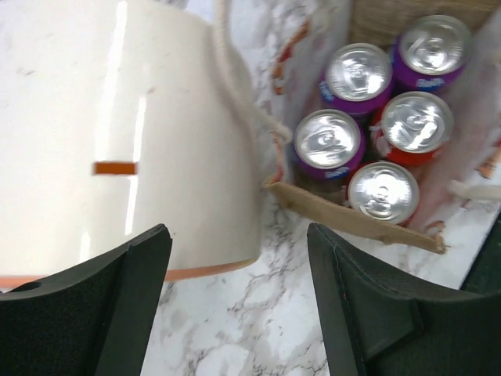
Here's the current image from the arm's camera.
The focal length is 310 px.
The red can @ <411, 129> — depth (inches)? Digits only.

10

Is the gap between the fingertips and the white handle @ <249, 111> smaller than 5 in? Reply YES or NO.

YES

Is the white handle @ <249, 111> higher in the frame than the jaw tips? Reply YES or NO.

YES

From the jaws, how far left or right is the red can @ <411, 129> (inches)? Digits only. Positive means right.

6

